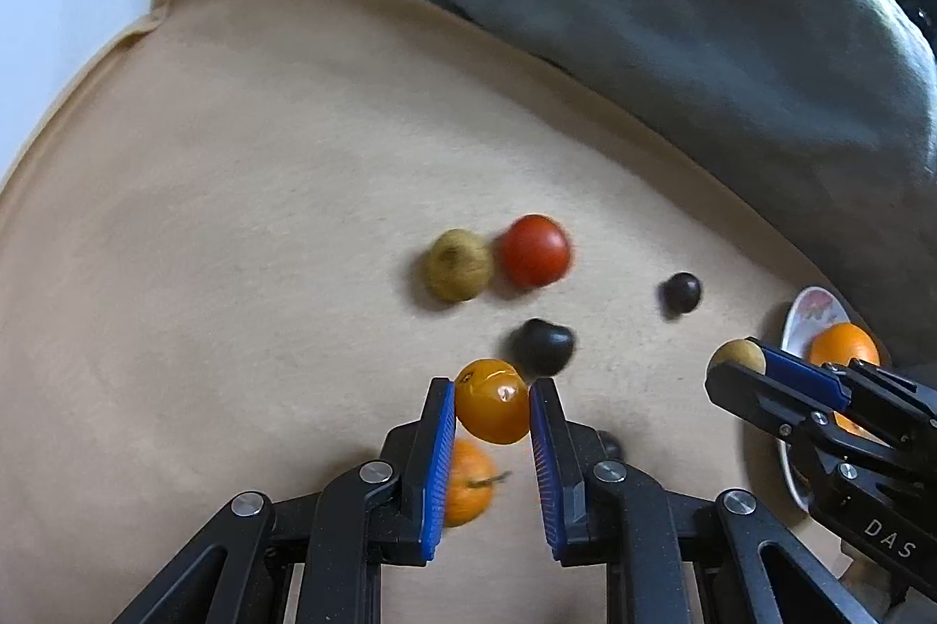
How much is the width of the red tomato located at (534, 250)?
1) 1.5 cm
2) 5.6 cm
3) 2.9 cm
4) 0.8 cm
3) 2.9 cm
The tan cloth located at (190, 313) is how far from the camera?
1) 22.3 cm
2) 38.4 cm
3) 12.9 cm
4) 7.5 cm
3) 12.9 cm
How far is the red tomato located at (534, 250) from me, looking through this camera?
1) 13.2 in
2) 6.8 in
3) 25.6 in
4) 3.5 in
2) 6.8 in
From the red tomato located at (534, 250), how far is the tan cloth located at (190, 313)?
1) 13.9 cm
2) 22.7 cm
1) 13.9 cm
